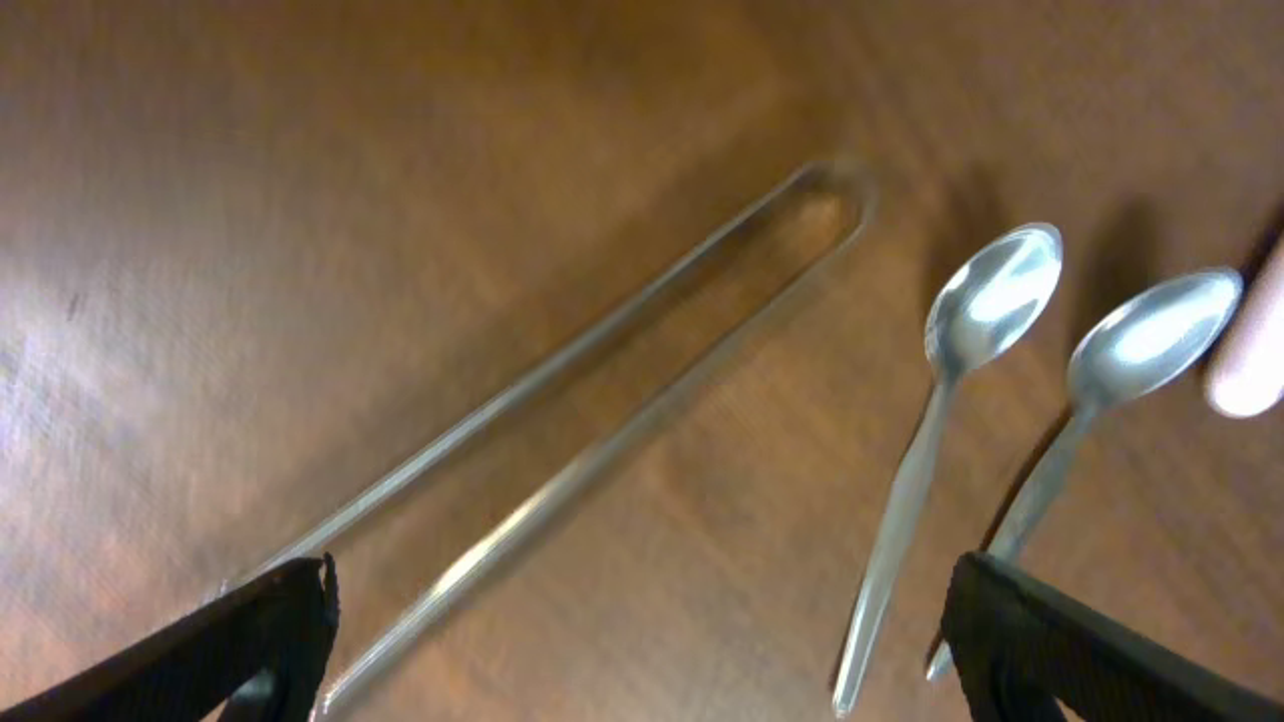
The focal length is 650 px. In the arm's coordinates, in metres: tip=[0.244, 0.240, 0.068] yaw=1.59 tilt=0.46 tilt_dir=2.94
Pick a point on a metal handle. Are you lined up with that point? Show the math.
Metal handle: pixel (911, 482)
Where the gripper would land: (609, 487)
Error right in the image ~ 0.086 m
Error up in the image ~ -0.001 m
Image right, in the arm's axes = (cos(yaw), sin(yaw)) = (cos(1.59), sin(1.59)) = (-0.019, 1.000)
Image up, in the arm's axes = (-sin(yaw), cos(yaw)) = (-1.000, -0.019)
Move = error right * image right + error up * image up = 0.086 * (-0.019, 1.000) + (-0.001) * (-1.000, -0.019) = (-0.001, 0.086) m
Goal = tip + move = (0.244, 0.240) + (-0.001, 0.086) = (0.243, 0.326) m
Length of the move = sqrt((-0.001)**2 + 0.086**2) = 0.086 m
Lined up (within 0.02 m)? 0.086 >= 0.02, so no
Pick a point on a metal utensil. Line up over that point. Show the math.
Metal utensil: pixel (835, 177)
Where the gripper would land: (609, 487)
Error right in the image ~ 0.062 m
Error up in the image ~ 0.085 m
Image right, in the arm's axes = (cos(yaw), sin(yaw)) = (cos(1.59), sin(1.59)) = (-0.019, 1.000)
Image up, in the arm's axes = (-sin(yaw), cos(yaw)) = (-1.000, -0.019)
Move = error right * image right + error up * image up = 0.062 * (-0.019, 1.000) + 0.085 * (-1.000, -0.019) = (-0.086, 0.060) m
Goal = tip + move = (0.244, 0.240) + (-0.086, 0.060) = (0.158, 0.300) m
Length of the move = sqrt((-0.086)**2 + 0.060**2) = 0.105 m
Already lined up (within 0.02 m)? 0.105 >= 0.02, so no
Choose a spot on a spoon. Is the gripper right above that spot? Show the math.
Spoon: pixel (996, 293)
Where the gripper would land: (609, 487)
Error right in the image ~ 0.101 m
Error up in the image ~ 0.052 m
Image right, in the arm's axes = (cos(yaw), sin(yaw)) = (cos(1.59), sin(1.59)) = (-0.019, 1.000)
Image up, in the arm's axes = (-sin(yaw), cos(yaw)) = (-1.000, -0.019)
Move = error right * image right + error up * image up = 0.101 * (-0.019, 1.000) + 0.052 * (-1.000, -0.019) = (-0.054, 0.100) m
Goal = tip + move = (0.244, 0.240) + (-0.054, 0.100) = (0.190, 0.340) m
Length of the move = sqrt((-0.054)**2 + 0.100**2) = 0.114 m
Lined up (within 0.02 m)? 0.114 >= 0.02, so no
